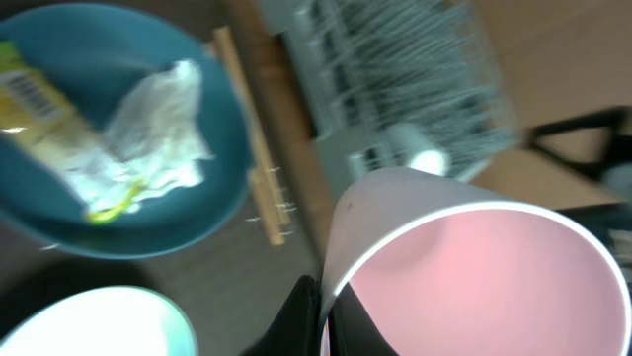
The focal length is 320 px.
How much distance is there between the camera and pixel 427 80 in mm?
618

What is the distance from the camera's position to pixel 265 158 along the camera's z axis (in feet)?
1.232

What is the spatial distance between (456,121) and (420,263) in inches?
23.34

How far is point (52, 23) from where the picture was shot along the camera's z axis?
0.233 meters

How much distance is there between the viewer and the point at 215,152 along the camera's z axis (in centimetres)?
31.4

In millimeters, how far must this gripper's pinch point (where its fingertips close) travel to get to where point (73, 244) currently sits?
202

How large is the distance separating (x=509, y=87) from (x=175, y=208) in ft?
2.619

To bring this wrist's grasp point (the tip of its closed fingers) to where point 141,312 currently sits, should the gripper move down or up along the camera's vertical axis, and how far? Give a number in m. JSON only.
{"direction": "down", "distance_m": 0.074}

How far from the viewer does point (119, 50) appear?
0.906 ft

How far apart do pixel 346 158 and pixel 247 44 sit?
7.31 inches

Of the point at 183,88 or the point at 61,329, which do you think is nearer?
the point at 61,329

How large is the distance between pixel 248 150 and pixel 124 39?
141mm

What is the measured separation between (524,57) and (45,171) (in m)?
0.874

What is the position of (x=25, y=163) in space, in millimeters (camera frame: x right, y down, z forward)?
(-196, -10, 212)

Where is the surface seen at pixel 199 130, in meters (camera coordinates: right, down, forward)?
(-0.118, -0.048, 0.318)

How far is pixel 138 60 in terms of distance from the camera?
0.287 meters

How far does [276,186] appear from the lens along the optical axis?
0.379 m

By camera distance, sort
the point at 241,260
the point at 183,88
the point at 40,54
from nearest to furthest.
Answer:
the point at 40,54, the point at 183,88, the point at 241,260

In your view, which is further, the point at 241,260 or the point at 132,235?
the point at 241,260

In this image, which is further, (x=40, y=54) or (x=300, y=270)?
(x=300, y=270)

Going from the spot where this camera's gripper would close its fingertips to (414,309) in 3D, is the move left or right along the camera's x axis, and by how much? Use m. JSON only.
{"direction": "right", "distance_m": 0.042}

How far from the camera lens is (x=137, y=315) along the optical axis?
25.3cm

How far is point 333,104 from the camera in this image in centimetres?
39.5

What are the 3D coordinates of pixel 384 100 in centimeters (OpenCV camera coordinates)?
(10.9, -12.8, 52.8)

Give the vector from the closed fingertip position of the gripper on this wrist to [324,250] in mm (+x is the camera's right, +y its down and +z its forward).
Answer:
(8, 57, 311)

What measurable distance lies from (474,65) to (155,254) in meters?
0.746

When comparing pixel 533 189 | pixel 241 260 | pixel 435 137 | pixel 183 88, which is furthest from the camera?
pixel 533 189
